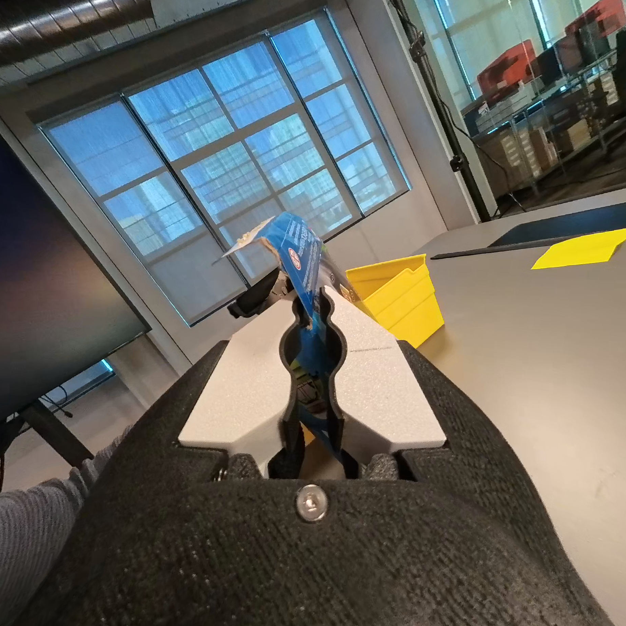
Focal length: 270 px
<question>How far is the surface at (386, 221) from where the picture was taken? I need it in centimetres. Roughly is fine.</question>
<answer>320</answer>
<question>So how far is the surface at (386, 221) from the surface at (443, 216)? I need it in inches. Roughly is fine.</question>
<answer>30</answer>
